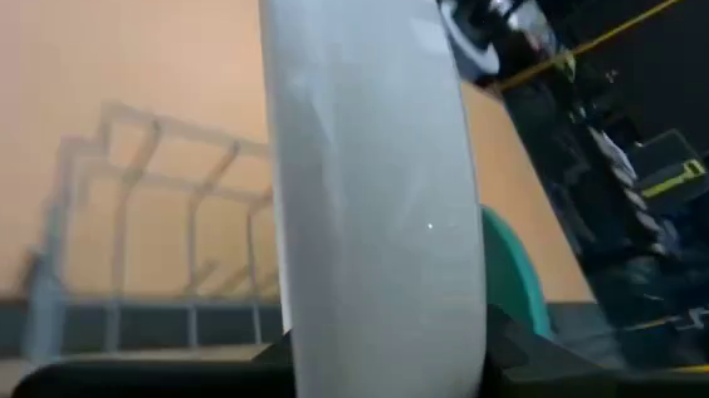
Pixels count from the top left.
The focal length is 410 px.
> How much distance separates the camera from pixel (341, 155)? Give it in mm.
~60 mm
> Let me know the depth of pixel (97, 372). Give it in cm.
~3.4 cm
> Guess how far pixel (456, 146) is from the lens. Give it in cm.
~6.8 cm
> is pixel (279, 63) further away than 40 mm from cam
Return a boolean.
true
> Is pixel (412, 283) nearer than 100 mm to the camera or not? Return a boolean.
true
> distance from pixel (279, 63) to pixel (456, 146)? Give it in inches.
~1.2 in
